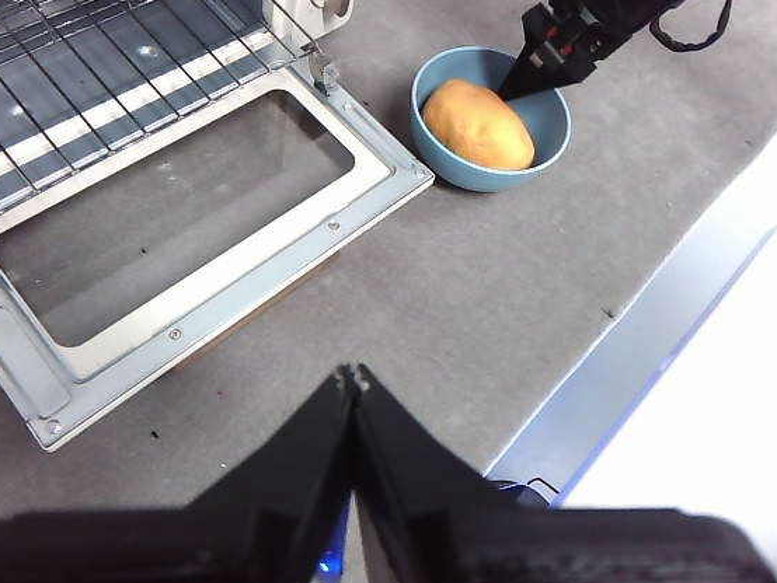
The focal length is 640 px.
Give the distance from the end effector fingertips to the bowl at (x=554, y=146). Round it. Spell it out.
Thirty-nine centimetres.
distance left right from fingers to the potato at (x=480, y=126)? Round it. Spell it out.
Nine centimetres right.
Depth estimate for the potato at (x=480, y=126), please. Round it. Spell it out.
Forty-six centimetres.
